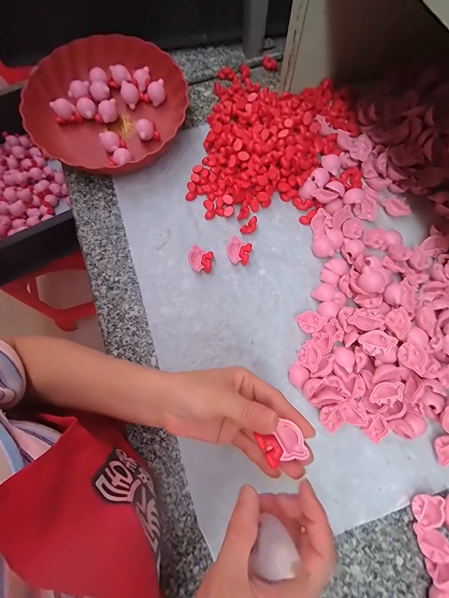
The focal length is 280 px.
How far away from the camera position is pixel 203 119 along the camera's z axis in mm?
475

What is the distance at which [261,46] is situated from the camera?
49.4cm

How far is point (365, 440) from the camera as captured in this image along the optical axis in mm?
333

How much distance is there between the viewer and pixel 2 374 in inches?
10.02

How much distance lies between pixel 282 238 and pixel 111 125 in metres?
0.342

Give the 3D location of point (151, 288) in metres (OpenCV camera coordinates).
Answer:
(-0.102, -0.015, 0.388)

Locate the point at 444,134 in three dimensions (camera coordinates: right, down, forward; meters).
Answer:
(0.303, -0.226, 0.380)

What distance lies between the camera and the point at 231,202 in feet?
1.345

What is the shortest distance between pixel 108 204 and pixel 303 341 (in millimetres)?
354

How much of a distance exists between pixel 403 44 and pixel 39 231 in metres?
0.711

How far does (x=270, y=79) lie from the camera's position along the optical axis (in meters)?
0.499

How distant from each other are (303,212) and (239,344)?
0.225 m

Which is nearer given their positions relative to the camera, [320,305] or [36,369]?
[36,369]

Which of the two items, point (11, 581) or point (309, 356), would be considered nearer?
point (11, 581)

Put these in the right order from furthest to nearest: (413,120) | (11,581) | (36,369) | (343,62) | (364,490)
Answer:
(343,62), (413,120), (364,490), (36,369), (11,581)

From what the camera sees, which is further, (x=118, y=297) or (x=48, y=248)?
(x=48, y=248)

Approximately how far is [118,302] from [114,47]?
41.8 centimetres

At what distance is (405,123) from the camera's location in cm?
39.9

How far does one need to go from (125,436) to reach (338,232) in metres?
0.388

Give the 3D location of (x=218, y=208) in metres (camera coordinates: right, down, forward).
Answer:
(-0.009, -0.136, 0.412)

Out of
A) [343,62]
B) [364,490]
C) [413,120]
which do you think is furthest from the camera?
[343,62]

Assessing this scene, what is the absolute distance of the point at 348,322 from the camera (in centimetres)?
34.1

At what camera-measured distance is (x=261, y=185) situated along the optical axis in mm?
404
